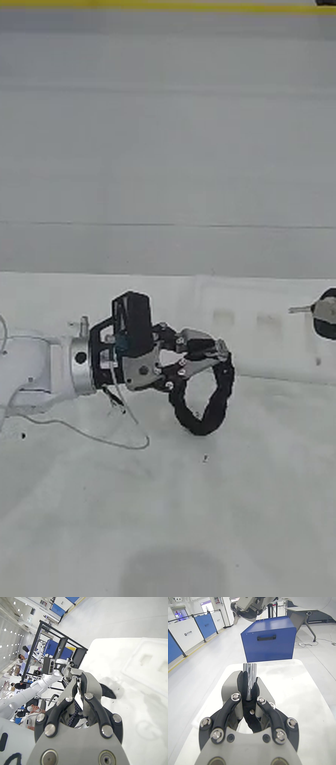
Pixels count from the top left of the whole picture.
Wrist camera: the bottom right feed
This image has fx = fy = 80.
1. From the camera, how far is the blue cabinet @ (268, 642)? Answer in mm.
Roughly 639 mm from the viewpoint.
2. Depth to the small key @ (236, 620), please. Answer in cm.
16.4 cm.
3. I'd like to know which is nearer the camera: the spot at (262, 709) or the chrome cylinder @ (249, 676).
Should be the spot at (262, 709).
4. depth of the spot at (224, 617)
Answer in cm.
I'd say 502.4 cm.
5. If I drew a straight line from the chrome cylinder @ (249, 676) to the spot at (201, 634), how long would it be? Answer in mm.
About 4741 mm apart.
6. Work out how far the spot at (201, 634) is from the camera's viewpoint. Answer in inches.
144.1 in from the camera.
